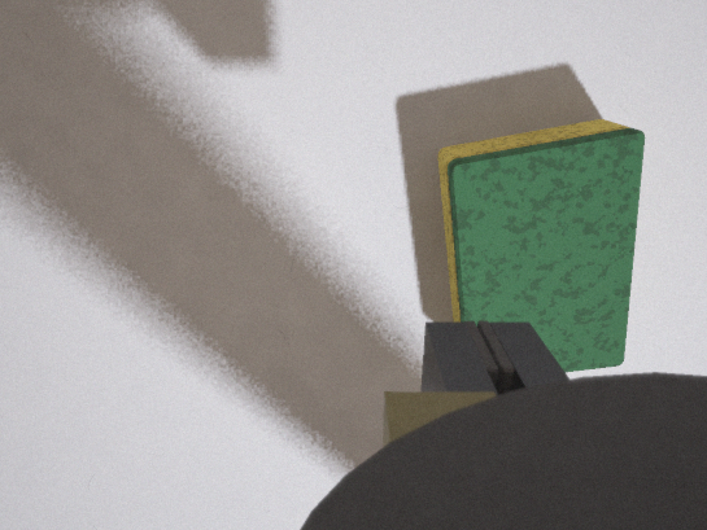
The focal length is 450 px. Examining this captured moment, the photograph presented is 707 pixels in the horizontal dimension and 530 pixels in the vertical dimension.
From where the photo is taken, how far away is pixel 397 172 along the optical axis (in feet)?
0.596

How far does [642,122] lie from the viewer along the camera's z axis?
0.174 metres

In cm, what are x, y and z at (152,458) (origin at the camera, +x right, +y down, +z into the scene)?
(-11.4, 10.9, 25.4)

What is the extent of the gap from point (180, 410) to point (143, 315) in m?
0.060

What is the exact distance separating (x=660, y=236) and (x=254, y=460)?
8.97 inches

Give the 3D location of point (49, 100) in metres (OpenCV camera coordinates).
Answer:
(-0.117, -0.064, 0.167)

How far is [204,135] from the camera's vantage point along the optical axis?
17.4 centimetres

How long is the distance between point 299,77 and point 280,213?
0.054 m

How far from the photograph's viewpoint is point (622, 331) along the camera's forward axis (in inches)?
7.26

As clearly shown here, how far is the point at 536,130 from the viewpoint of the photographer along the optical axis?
17.5cm

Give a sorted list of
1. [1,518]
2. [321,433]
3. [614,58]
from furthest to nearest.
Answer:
[1,518]
[321,433]
[614,58]

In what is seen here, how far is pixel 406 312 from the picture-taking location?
21.1cm

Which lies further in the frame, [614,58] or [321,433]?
[321,433]

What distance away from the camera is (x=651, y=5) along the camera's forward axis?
15.7 centimetres

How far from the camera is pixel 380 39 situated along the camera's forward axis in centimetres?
16.0

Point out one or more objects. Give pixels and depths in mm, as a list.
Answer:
- sponge [546, 235]: 166 mm

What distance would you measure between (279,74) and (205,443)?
7.75 inches

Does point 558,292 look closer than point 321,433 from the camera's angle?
Yes
